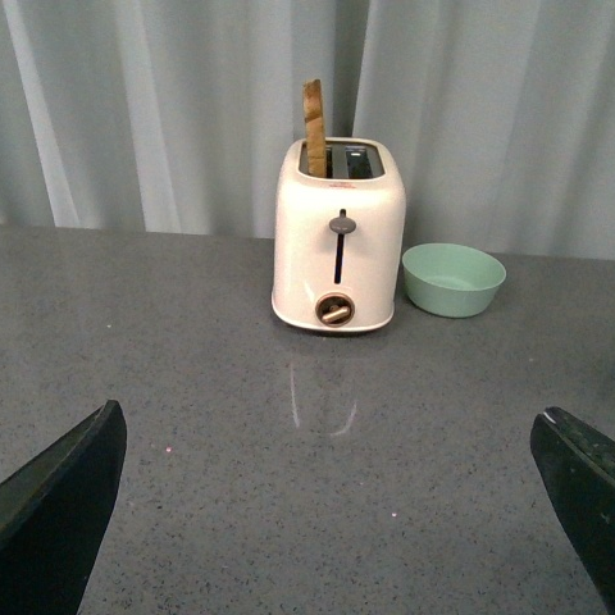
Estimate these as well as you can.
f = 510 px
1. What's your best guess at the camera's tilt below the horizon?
approximately 30°
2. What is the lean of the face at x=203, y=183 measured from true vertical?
approximately 2°
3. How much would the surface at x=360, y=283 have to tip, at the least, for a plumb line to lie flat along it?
approximately 1°
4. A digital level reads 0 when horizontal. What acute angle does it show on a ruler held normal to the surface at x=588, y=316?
approximately 90°
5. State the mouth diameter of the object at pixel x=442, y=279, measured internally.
approximately 124 millimeters
